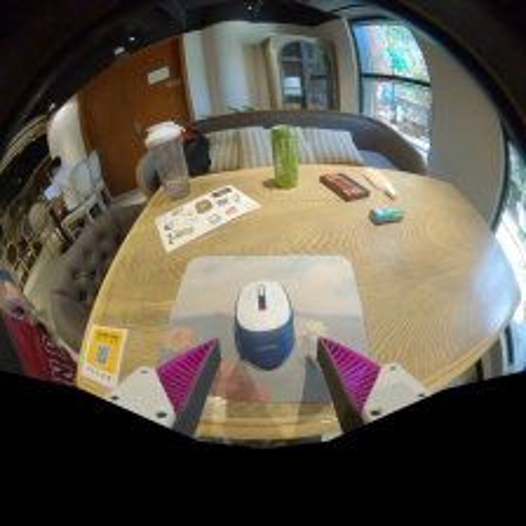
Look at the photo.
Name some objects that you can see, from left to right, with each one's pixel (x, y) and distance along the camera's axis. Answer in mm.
1. clear plastic tumbler: [163, 142], 367 mm
2. white sticker sheet: [189, 221], 414 mm
3. striped cushion: [221, 144], 1211 mm
4. striped cushion: [254, 149], 1087 mm
5. blue and white computer mouse: [264, 327], 201 mm
6. green drink can: [285, 139], 385 mm
7. striped cushion: [306, 156], 1076 mm
8. mouse pad: [322, 290], 270 mm
9. striped cushion: [327, 146], 1085 mm
10. black and red box: [344, 186], 440 mm

